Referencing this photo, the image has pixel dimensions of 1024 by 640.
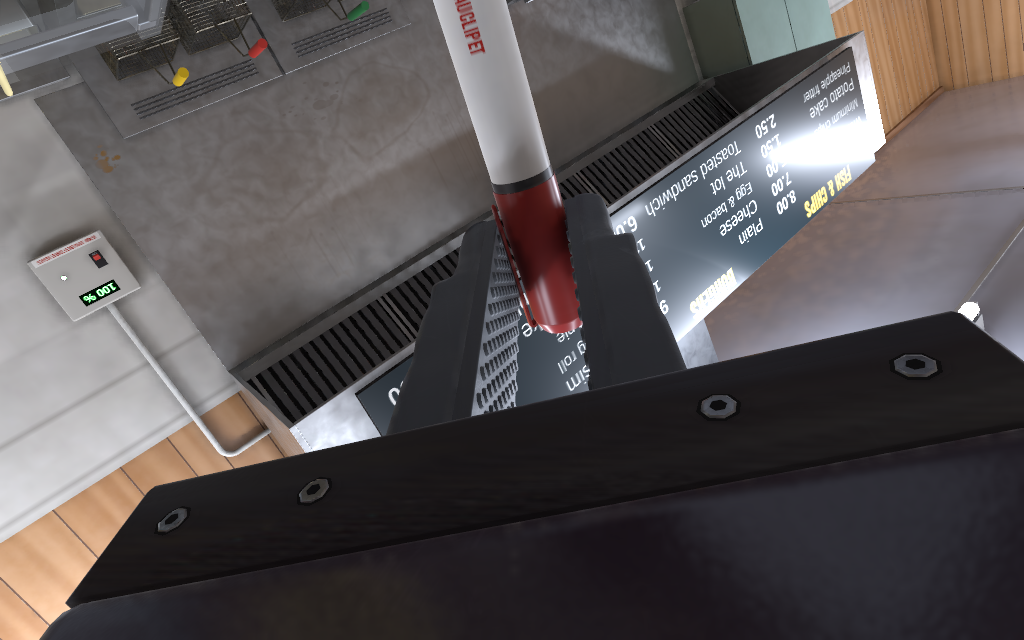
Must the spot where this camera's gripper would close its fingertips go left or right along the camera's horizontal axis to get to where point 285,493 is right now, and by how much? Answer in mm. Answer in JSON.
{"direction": "left", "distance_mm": 38}

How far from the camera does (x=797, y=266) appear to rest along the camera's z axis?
129.89 inches

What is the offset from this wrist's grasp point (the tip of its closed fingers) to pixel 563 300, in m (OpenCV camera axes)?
(0.006, 0.018, -0.009)

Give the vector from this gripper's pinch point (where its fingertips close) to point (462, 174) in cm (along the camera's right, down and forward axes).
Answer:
(-21.3, -57.6, 227.1)

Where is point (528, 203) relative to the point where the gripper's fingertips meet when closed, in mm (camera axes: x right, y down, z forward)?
(-4, -8, -24)

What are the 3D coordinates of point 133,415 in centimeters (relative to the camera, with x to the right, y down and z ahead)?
(-119.7, 30.2, 188.3)

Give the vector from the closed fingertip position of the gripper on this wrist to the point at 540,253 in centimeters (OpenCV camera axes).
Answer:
(-0.1, 0.5, -1.7)

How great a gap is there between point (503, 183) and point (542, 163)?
0.038 ft

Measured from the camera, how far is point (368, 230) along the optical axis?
7.392 ft

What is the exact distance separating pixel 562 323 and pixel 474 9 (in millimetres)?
87

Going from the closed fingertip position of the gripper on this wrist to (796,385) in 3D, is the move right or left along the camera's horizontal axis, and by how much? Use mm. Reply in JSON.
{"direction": "right", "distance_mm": 23}

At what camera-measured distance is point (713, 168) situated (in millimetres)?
2006

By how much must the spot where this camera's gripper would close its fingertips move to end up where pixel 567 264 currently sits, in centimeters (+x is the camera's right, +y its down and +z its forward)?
(0.7, 0.7, -1.3)

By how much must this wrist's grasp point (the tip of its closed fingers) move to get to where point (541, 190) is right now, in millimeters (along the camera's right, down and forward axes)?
(-1, -11, -24)

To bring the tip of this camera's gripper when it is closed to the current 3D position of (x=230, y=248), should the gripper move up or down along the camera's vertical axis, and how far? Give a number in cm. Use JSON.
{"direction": "up", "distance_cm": 21.6}

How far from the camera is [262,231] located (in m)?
2.046

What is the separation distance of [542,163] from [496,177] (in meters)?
0.013

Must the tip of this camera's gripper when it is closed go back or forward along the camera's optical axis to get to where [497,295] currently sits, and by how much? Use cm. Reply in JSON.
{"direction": "back", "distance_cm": 3.8}

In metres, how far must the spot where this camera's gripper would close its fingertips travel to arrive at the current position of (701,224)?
1.939

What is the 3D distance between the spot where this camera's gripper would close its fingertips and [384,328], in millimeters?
2027
